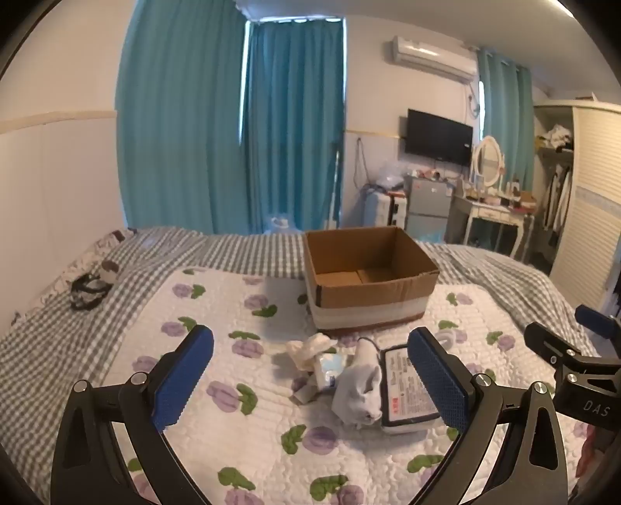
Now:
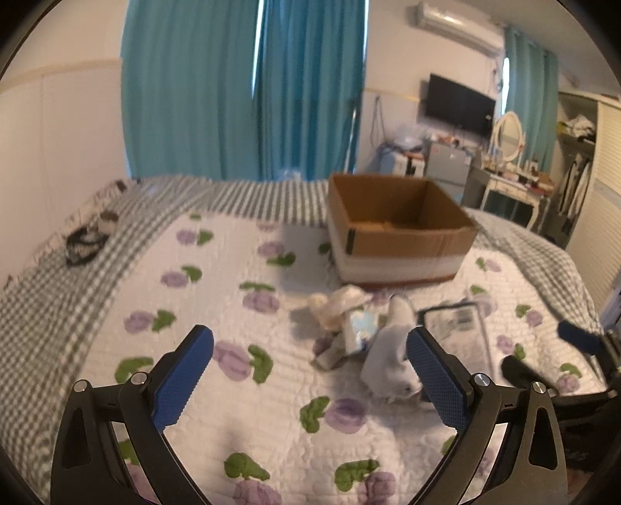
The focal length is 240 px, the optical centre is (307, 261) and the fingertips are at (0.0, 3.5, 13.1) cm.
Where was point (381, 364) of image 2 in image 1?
[345, 397]
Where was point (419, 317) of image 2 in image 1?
[381, 356]
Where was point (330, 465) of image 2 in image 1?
[306, 480]
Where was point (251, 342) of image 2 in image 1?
[239, 382]
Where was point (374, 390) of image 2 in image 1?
[342, 419]
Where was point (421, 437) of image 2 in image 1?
[388, 457]
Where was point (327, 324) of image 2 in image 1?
[302, 366]
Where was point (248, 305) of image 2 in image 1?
[236, 351]
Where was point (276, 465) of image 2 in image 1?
[261, 479]
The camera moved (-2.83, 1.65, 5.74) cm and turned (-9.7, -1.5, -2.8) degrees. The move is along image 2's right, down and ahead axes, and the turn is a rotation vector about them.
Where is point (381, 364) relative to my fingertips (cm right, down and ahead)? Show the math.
In image 1: (345, 397)
Lens distortion: too large to triangulate
Depth by eye ~ 21.3 cm
Right of the camera ~ 7.3 cm
Down from the camera ~ 10.2 cm
From the fingertips = (right, down, depth) - fingertips = (7.3, 10.2, 21.3) - (0.0, 3.5, 13.1) = (7.3, 6.7, 8.2) cm
Would the fingertips close on that exact spot? no
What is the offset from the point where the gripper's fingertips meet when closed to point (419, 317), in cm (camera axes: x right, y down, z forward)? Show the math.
In image 1: (381, 356)
Lens distortion: too large to triangulate
Depth by eye ~ 25.3 cm
Right of the camera ~ 13.0 cm
Down from the camera ~ 6.6 cm
From the fingertips = (right, down, depth) - fingertips = (13.0, 6.6, 25.3) - (0.0, 3.5, 13.1) = (13.0, 3.1, 12.2) cm
Would the fingertips close on that exact spot? no
